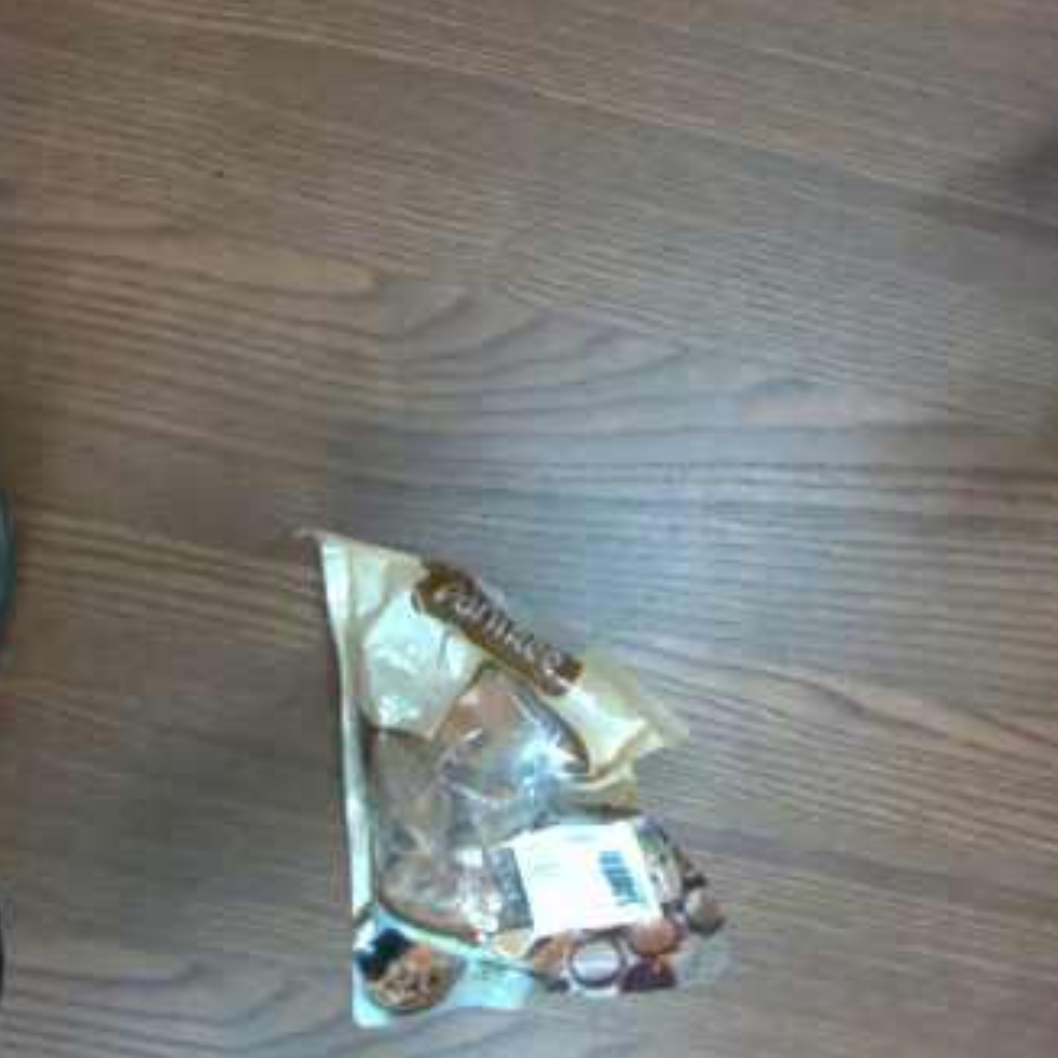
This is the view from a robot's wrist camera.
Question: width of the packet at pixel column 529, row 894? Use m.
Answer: 0.123 m.

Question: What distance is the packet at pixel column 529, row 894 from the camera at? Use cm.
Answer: 42.1 cm.

